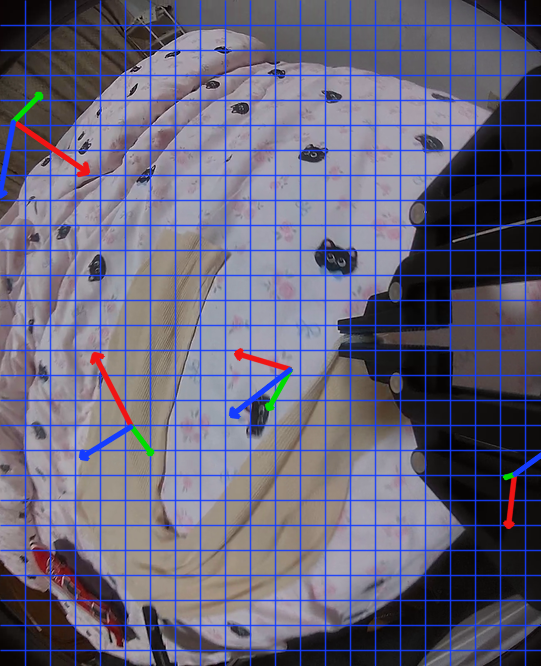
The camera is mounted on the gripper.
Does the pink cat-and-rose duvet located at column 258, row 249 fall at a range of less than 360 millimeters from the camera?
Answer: Yes.
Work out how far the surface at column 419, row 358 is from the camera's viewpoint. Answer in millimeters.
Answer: 68 millimeters.
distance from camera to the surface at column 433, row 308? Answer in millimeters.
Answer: 65 millimeters.
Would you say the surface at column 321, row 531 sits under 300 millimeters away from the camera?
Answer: Yes.
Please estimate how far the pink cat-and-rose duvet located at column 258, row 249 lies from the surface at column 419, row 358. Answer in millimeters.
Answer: 179 millimeters.
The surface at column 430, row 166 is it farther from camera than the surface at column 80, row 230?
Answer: No.
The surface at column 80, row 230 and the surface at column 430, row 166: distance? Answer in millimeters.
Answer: 447 millimeters.
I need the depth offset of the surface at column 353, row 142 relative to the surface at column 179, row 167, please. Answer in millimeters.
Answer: -60 millimeters.
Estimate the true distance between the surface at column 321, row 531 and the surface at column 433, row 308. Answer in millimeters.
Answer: 169 millimeters.
